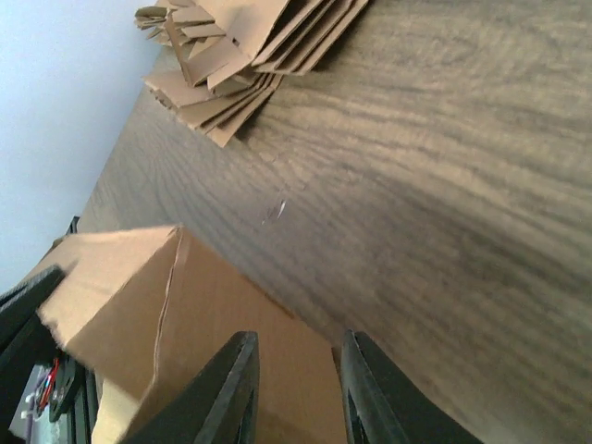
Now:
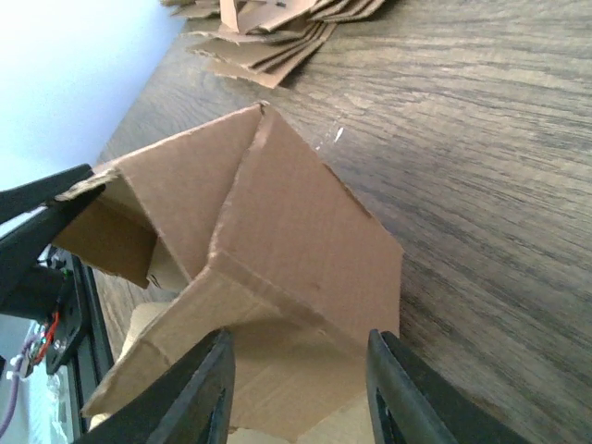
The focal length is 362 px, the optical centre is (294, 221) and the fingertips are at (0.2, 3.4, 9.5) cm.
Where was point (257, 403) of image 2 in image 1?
out of view
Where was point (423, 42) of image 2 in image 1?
[361, 107]
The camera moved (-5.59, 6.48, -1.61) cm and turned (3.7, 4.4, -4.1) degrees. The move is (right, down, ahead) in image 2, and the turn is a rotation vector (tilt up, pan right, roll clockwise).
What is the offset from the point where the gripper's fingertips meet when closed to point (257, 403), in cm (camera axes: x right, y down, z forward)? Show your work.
Match in image 1: out of view, so can't triangulate
Depth by eye ≈ 11.9 cm
Right of the camera = (x - centre x) × depth / focal length = (257 - 294) × 11.9 / 362 = -1.2 cm
Down from the camera = (y - centre y) × depth / focal length = (403 - 221) × 11.9 / 362 = 6.0 cm
Offset = (right, down, depth) - fingertips = (-1.2, 6.0, 11.9) - (0.2, 3.4, 9.5) = (-1.4, 2.6, 2.4) cm
Would closing now pinch that exact spot? no
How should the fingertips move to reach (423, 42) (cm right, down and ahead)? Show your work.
Match in image 1: (361, 107)
Lens distortion: small
With the camera's turn undone = (361, 107) rotated by (-3.7, -4.4, 4.1) degrees = (339, 137)
Parallax in y = 137 - 42 = 95 px
Pixels from centre = 137 - 221 = -84 px
Depth = (focal length × move down - pixels from centre × move ahead) / parallax = (362 × 6.48 - (-84) × (-1.61)) / 95 = (2345.76 - 135.24) / 95 = 2210.52 / 95 = 23.3 cm
Right of the camera ≈ 8.4 cm
Down from the camera ≈ -11.7 cm
Offset = (right, down, depth) - fingertips = (8.4, -11.7, 23.3) - (0.2, 3.4, 9.5) = (8.2, -15.1, 13.8) cm
Would closing now pinch that exact spot? no
